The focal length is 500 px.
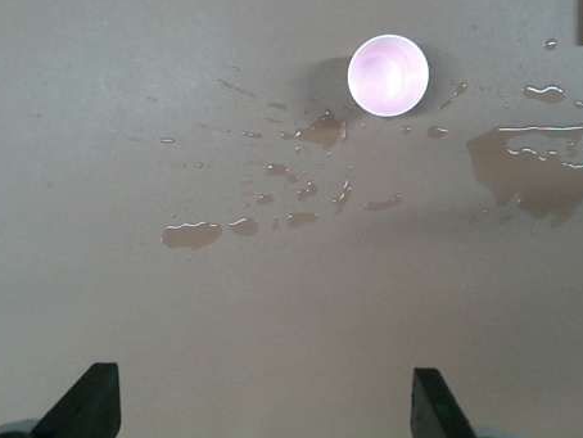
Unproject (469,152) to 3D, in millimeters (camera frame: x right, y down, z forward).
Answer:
(205, -77, 567)

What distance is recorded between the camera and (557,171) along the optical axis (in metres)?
0.57

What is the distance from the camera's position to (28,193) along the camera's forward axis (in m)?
0.60

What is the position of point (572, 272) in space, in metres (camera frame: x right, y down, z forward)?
(0.340, 0.065, 0.596)

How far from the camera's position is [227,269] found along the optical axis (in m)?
0.61

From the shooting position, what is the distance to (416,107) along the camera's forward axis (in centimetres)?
55.7

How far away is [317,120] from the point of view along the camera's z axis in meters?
0.56

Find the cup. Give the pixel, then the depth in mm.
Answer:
(387, 73), 495 mm

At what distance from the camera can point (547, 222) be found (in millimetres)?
583

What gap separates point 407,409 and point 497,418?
11.8 cm

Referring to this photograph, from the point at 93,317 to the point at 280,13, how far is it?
1.427 ft

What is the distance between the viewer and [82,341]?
2.110 feet

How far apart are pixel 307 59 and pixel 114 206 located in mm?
285

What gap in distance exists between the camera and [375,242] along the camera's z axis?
0.60 metres

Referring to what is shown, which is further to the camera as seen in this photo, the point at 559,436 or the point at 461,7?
the point at 559,436

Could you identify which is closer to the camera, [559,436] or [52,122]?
[52,122]

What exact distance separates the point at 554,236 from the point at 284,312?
33.7 cm

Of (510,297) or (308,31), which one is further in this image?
(510,297)
